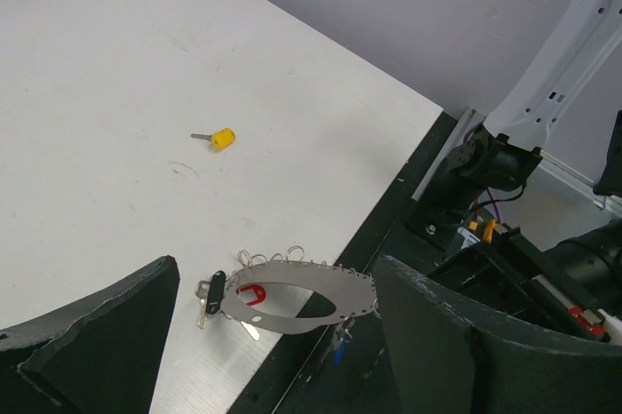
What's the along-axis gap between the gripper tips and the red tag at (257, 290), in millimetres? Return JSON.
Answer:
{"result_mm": 130}
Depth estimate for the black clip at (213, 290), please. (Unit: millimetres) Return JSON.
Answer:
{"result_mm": 400}
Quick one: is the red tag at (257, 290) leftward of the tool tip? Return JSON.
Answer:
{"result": true}
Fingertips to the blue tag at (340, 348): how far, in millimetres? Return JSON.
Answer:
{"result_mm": 306}
